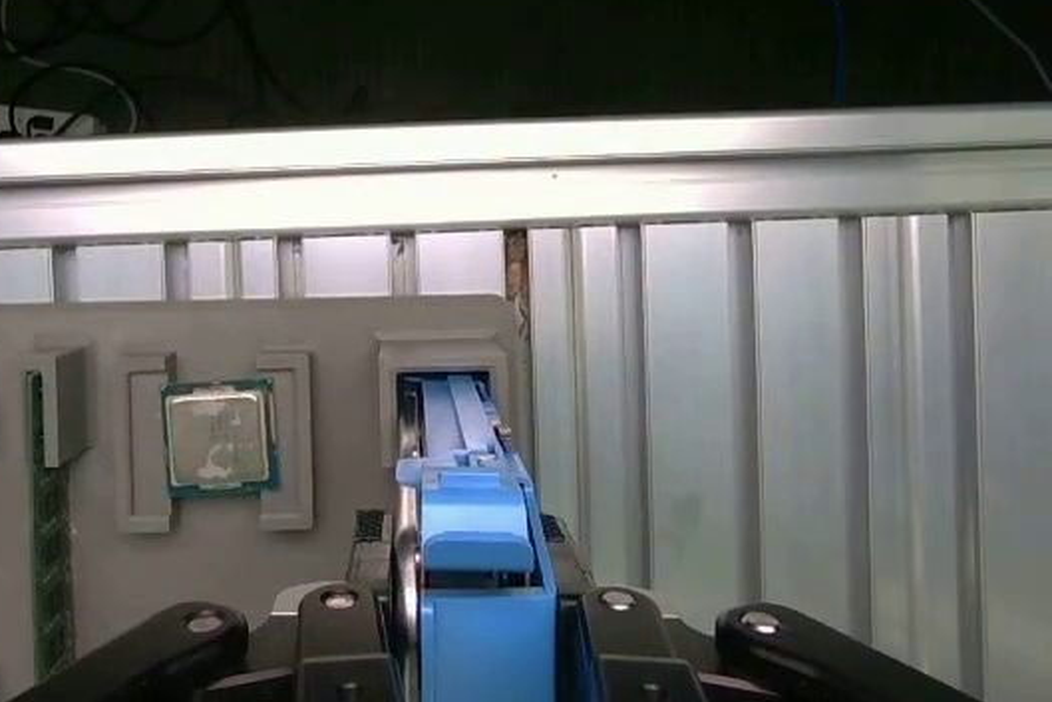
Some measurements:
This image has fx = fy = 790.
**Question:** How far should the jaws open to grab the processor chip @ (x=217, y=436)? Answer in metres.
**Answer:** Around 0.036 metres.

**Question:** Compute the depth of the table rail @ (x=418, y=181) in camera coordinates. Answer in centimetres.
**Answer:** Around 27.7 centimetres.

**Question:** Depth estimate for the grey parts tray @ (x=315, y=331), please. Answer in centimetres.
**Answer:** Around 26.8 centimetres.

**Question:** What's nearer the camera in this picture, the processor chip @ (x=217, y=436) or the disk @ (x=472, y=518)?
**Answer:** The disk.

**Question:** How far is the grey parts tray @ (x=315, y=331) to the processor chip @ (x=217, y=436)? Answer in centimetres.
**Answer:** Around 4.6 centimetres.

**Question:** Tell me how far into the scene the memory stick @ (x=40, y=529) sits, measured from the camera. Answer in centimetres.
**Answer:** Around 24.5 centimetres.

